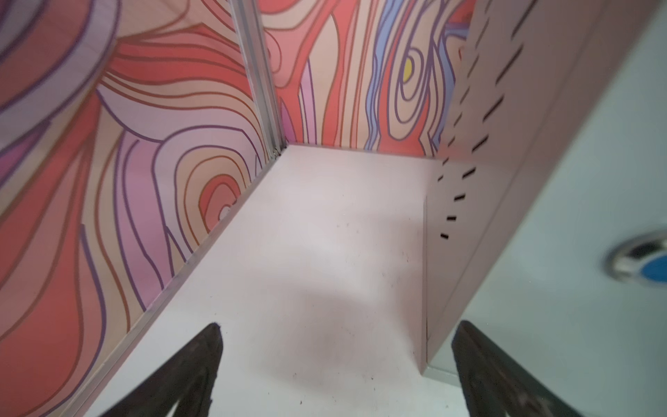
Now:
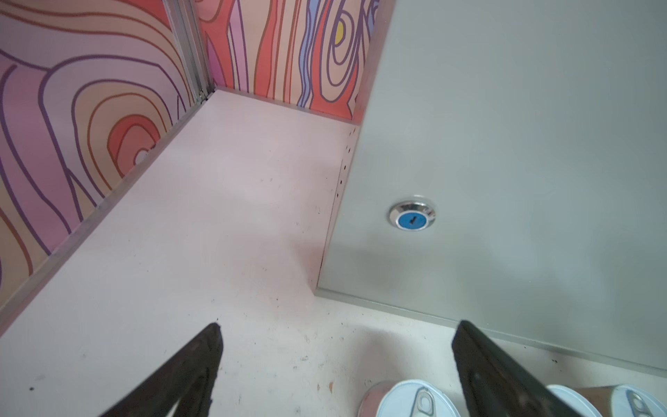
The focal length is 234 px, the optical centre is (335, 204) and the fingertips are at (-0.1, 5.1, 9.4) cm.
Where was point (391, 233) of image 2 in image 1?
[609, 290]
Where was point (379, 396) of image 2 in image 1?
out of view
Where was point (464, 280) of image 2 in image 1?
out of view
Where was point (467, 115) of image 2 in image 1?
out of view
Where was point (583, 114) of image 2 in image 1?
out of view
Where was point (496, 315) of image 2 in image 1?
out of view
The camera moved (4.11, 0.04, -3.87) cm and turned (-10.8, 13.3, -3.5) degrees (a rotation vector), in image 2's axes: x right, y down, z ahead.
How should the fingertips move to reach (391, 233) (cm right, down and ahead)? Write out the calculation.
Match in image 1: (609, 290)
Lens distortion: small
Corrected for the turn = (609, 290) rotated by (10.8, -13.3, 3.5) degrees = (495, 242)
Parallax in x = 495 - 391 = 104 px
Pixels from centre = 495 - 335 = 160 px
Depth = (focal length · move right - pixels from centre · move ahead) / parallax = (234 · 4.11 - 160 · (-3.87)) / 104 = (961.74 - (-619.2)) / 104 = 1580.94 / 104 = 15.2 cm
Right of the camera = (x - centre x) · depth / focal length = (391 - 335) · 15.2 / 234 = 3.6 cm
Down from the camera = (y - centre y) · depth / focal length = (233 - 204) · 15.2 / 234 = 1.9 cm
Offset = (right, down, depth) - fingertips = (3.6, 1.9, 15.2) - (-0.1, 5.1, 9.4) = (3.7, -3.2, 5.8) cm
Would the fingertips close on that exact spot? no
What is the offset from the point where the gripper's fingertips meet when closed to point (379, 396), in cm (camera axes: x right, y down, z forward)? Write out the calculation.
Match in image 1: out of view, so can't triangulate
Estimated depth ≈ 19.5 cm
Right of the camera ≈ 3.6 cm
Down from the camera ≈ 14.9 cm
Offset = (right, down, depth) - fingertips = (3.6, 14.9, 19.5) - (-0.1, 5.1, 9.4) = (3.7, 9.8, 10.1) cm
Would the fingertips close on that exact spot? no
